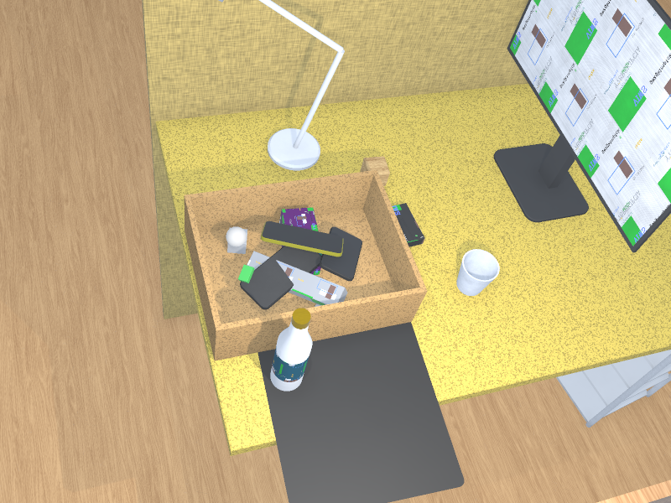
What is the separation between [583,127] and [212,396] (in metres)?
1.381

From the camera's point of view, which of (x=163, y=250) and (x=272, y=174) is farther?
(x=163, y=250)

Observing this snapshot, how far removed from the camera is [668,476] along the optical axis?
238.2cm

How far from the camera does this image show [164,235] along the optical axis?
202.0 centimetres

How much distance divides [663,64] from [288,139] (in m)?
0.785

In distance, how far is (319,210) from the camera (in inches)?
61.25

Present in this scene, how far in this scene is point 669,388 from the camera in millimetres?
2573

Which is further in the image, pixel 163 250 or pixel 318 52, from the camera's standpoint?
pixel 163 250

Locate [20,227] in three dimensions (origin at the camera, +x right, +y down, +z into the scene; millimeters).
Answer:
(-1092, -83, 2512)

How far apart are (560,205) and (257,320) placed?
2.684 feet

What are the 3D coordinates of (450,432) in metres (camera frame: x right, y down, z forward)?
(0.373, 0.585, 2.345)

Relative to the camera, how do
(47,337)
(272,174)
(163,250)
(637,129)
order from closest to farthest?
(637,129), (272,174), (163,250), (47,337)

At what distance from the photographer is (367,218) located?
1.578 metres

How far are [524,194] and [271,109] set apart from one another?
0.630 meters

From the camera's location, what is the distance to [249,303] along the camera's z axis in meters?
1.419

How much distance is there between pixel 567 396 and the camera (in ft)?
8.160

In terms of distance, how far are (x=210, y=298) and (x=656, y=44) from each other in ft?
3.029

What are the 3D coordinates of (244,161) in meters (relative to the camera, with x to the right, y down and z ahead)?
(-0.204, -0.202, 1.623)

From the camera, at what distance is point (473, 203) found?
1664 mm

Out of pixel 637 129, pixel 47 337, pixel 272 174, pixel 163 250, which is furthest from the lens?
pixel 47 337

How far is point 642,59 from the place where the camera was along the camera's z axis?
135.1 centimetres

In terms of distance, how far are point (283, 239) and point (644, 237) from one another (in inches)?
27.82
